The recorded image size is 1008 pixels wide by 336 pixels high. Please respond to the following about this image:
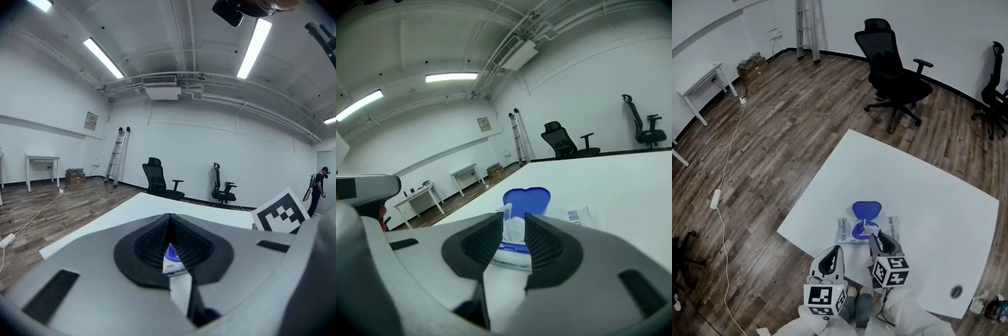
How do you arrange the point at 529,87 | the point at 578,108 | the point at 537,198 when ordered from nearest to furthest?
the point at 537,198 → the point at 578,108 → the point at 529,87

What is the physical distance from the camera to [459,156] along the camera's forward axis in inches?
122.00

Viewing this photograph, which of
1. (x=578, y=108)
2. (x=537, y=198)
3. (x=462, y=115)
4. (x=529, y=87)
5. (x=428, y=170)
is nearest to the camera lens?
(x=537, y=198)

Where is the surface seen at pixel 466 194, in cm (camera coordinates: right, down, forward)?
(-107.1, 76.3, 275.1)

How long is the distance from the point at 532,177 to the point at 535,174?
0.025 meters

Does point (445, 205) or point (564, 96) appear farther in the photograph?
point (445, 205)

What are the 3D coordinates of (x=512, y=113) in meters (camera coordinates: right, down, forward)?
(0.256, -1.843, 3.077)

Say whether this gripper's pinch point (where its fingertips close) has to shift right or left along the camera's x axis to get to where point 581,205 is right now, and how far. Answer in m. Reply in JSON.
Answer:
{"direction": "right", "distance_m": 0.160}

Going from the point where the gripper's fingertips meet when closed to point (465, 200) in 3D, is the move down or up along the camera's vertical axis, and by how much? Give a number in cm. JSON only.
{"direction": "down", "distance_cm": 77.2}

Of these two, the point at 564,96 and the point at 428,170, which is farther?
the point at 428,170

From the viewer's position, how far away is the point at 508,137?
3705 mm

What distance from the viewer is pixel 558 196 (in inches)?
8.90

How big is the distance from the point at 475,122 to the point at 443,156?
157.6 centimetres

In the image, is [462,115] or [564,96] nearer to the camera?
[564,96]

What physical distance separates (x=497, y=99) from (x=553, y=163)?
3852mm

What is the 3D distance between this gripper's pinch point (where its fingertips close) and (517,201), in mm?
107

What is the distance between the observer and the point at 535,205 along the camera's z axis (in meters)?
0.187

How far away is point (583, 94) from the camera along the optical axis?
1.378 m

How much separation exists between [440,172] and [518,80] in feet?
11.816

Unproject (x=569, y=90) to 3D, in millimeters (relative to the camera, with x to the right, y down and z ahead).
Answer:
(1382, -1674, 1527)

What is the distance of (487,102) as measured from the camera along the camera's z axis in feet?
11.522

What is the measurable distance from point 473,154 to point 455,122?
1.234 metres

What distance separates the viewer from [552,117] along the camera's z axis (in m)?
2.151

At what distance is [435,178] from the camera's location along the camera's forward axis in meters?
2.711

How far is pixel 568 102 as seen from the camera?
5.523ft

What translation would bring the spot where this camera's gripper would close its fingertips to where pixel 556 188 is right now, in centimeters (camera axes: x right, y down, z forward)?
(15.1, 0.8, 15.8)

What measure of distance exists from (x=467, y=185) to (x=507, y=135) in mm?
2344
